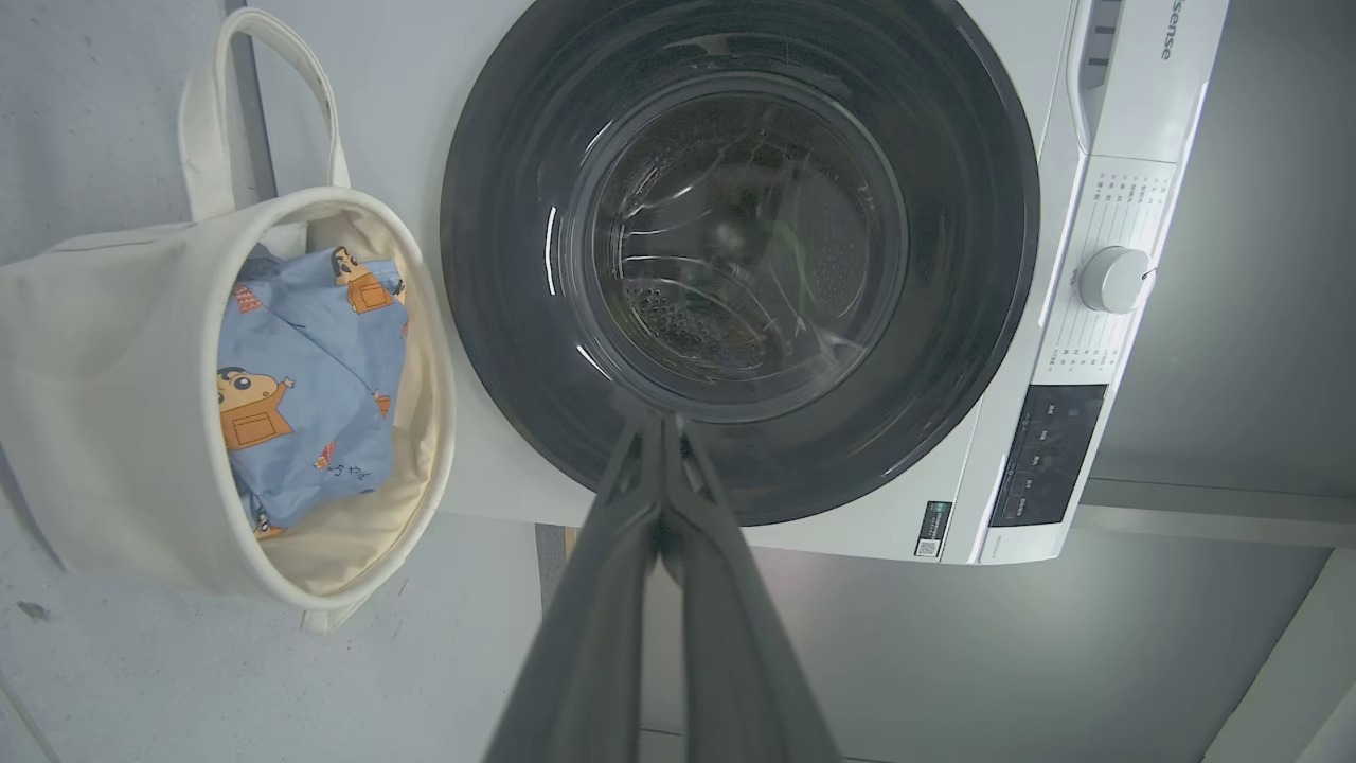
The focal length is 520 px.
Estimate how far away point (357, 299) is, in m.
0.361
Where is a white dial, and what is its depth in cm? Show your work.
Pixel: (1113, 279)
Edges: (1105, 311), (1118, 246)
Size in the image = sqrt((1118 - 1105)**2 + (311 - 246)**2) = 66 px
Real size ~ 5.8 cm
Depth = focal length * real size / size in the image = 520 * 5.8 / 66 = 45.7 cm
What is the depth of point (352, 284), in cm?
35.6
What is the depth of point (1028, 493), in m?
0.526
